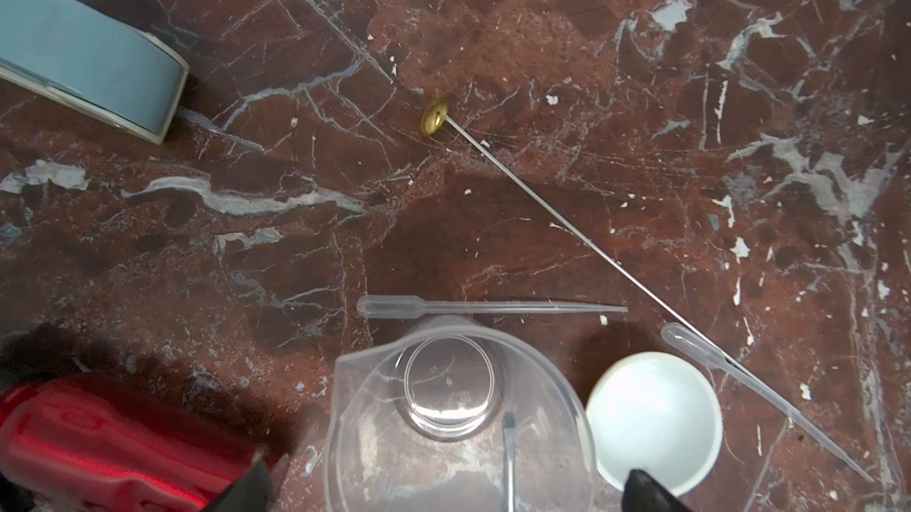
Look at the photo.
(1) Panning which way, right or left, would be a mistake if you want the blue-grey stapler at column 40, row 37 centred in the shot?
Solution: right
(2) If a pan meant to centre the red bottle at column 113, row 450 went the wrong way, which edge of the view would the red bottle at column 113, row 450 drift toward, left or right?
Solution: left
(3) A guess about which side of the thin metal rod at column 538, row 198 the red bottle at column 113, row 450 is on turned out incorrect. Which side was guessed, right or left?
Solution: right
